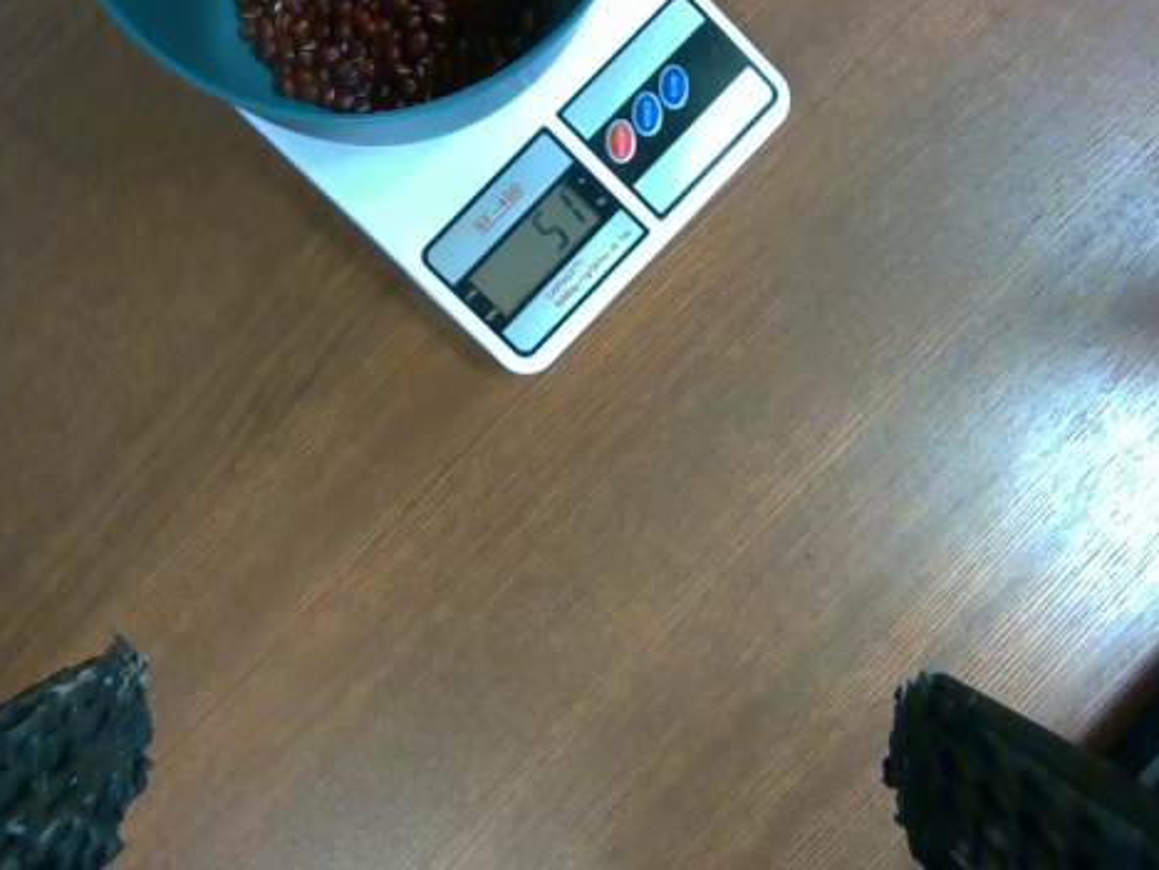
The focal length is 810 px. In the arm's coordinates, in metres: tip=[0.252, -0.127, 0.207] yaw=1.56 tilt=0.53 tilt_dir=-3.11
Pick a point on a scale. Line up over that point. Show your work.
Scale: at (523, 209)
Going straight down, the gripper lands at: (545, 553)
Offset right in the picture ≈ -0.008 m
Offset up in the picture ≈ 0.128 m
Picture right, in the arm's axes = (cos(yaw), sin(yaw)) = (cos(1.56), sin(1.56)) = (0.011, 1.000)
Picture up, in the arm's axes = (-sin(yaw), cos(yaw)) = (-1.000, 0.011)
Move = offset right * picture right + offset up * picture up = -0.008 * (0.011, 1.000) + 0.128 * (-1.000, 0.011) = (-0.128, -0.007) m
New position = tip + move = (0.252, -0.127) + (-0.128, -0.007) = (0.124, -0.134) m
Length of the move = sqrt((-0.128)^2 + (-0.007)^2) = 0.128 m
Already lined up (within 0.02 m)? 0.128 >= 0.02, so no
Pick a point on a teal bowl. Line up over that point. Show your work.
Teal bowl: at (172, 13)
Going straight down, the gripper lands at: (545, 553)
Offset right in the picture ≈ -0.118 m
Offset up in the picture ≈ 0.173 m
Picture right, in the arm's axes = (cos(yaw), sin(yaw)) = (cos(1.56), sin(1.56)) = (0.011, 1.000)
Picture up, in the arm's axes = (-sin(yaw), cos(yaw)) = (-1.000, 0.011)
Move = offset right * picture right + offset up * picture up = -0.118 * (0.011, 1.000) + 0.173 * (-1.000, 0.011) = (-0.174, -0.116) m
New position = tip + move = (0.252, -0.127) + (-0.174, -0.116) = (0.078, -0.243) m
Length of the move = sqrt((-0.174)^2 + (-0.116)^2) = 0.209 m
Already lined up (within 0.02 m)? 0.209 >= 0.02, so no
